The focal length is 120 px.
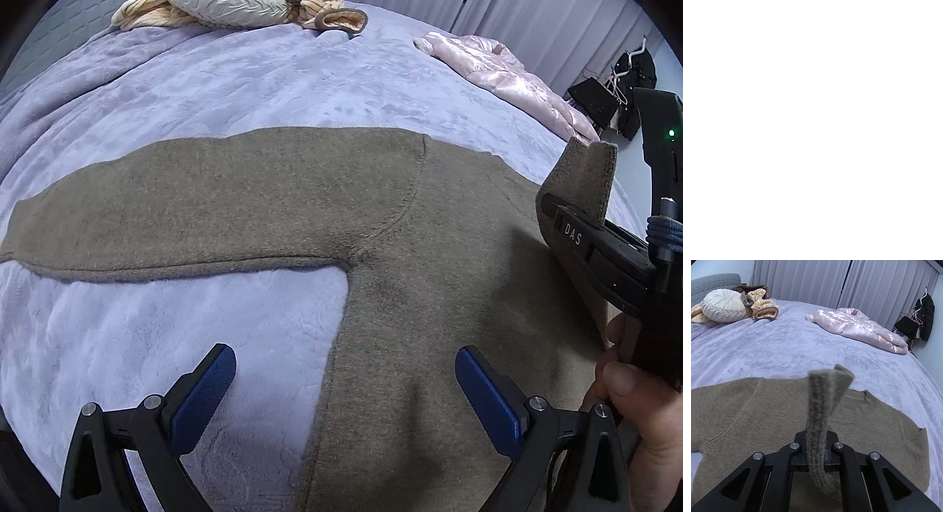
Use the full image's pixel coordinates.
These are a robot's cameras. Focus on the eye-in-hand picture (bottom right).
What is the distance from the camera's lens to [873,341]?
50.6cm

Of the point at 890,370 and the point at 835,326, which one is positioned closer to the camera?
the point at 890,370

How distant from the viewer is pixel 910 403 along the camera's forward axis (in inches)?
10.98

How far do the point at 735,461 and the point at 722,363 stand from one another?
24.8 centimetres

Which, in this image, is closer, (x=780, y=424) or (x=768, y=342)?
(x=780, y=424)

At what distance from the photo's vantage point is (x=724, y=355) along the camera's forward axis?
0.250 metres

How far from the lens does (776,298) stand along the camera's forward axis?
1342 millimetres

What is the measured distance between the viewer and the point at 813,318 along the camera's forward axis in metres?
0.614

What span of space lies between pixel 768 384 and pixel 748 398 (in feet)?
0.162

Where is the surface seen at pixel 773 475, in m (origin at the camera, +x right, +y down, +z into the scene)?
(-0.023, 0.046, 0.046)

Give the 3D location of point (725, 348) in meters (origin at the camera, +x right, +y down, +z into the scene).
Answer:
(-0.274, -0.117, 0.267)

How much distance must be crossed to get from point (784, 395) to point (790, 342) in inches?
8.61

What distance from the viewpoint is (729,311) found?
1.326 ft

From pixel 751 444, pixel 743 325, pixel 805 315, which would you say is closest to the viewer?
pixel 751 444

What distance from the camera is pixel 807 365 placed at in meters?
0.293

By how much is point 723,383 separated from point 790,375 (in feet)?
0.502

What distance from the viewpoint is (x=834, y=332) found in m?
0.529

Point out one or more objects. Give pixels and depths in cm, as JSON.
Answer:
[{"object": "brown knitted sweater", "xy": [740, 415], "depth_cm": 16.1}]
